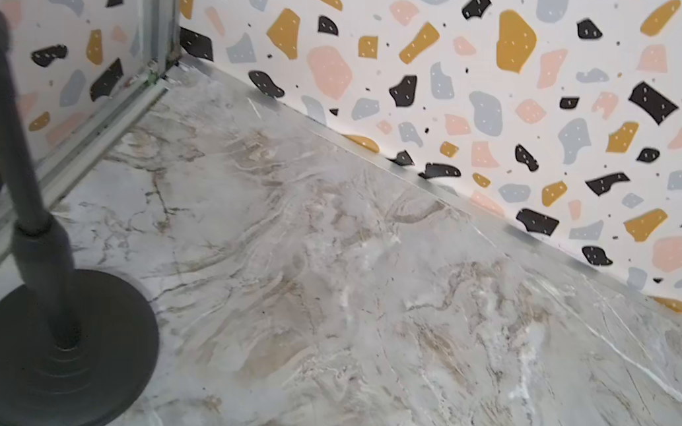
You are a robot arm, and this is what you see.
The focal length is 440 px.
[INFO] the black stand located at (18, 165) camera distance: 18.7 cm.
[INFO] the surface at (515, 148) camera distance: 53.4 cm.
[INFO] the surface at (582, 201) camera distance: 55.6 cm.
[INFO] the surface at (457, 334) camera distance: 45.2 cm.
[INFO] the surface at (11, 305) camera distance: 32.0 cm.
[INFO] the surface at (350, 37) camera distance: 50.0 cm.
